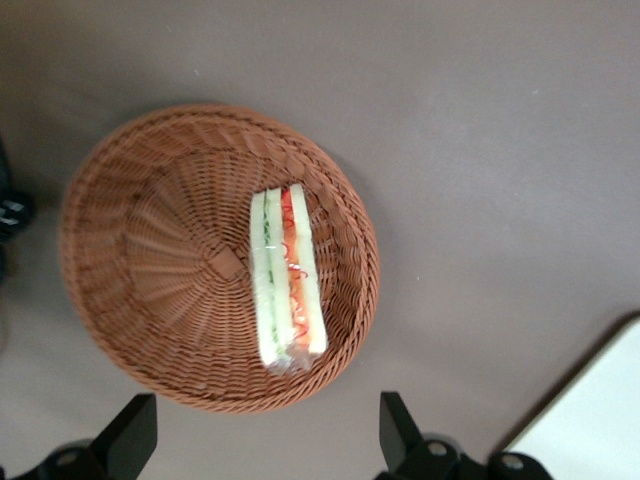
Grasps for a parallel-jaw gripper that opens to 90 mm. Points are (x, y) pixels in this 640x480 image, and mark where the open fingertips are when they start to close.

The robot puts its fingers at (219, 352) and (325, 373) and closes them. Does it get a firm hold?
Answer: No

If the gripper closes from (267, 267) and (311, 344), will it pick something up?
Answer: No

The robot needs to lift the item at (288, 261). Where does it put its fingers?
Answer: [[239, 309], [341, 300]]

